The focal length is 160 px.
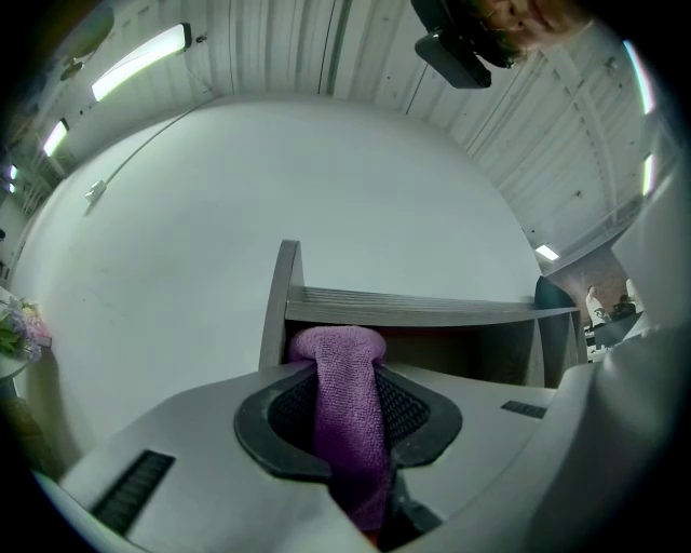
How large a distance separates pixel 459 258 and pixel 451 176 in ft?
1.459

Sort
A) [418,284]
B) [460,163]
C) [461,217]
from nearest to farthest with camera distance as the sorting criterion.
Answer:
[418,284] < [461,217] < [460,163]

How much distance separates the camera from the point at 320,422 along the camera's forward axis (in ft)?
0.283

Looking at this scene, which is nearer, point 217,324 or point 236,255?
point 217,324

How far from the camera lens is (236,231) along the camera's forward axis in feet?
0.840

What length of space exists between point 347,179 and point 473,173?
0.795 metres

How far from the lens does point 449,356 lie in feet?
0.788

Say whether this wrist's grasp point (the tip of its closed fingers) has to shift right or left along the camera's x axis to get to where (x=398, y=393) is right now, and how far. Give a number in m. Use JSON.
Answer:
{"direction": "right", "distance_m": 0.020}

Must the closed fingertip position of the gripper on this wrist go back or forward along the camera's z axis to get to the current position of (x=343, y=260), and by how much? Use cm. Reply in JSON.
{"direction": "forward", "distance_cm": 16.4}

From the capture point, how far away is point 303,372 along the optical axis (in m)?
0.086

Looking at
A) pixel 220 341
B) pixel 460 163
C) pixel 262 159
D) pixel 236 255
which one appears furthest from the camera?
pixel 460 163

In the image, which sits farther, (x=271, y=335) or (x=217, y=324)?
(x=217, y=324)

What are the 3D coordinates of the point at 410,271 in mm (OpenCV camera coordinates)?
(122, -11, 294)

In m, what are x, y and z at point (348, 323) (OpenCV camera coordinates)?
(0.001, 0.028, 0.097)

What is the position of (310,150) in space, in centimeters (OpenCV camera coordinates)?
(-10.3, -37.1, 39.9)

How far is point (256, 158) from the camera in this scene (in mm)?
349

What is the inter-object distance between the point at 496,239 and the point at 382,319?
0.606 m

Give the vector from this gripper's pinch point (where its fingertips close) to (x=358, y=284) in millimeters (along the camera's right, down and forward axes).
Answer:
(13, -42, 151)

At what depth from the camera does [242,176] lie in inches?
12.34

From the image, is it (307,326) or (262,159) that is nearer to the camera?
(307,326)

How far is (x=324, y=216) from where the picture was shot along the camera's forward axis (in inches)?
12.01

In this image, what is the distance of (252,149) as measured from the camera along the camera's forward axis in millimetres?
363

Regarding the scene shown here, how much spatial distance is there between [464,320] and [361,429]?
11.3 cm

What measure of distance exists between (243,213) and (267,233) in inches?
3.02

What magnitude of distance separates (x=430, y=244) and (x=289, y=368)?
35.6 cm

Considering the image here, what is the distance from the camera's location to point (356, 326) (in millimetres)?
100

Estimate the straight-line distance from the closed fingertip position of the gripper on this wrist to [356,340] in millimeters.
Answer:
15
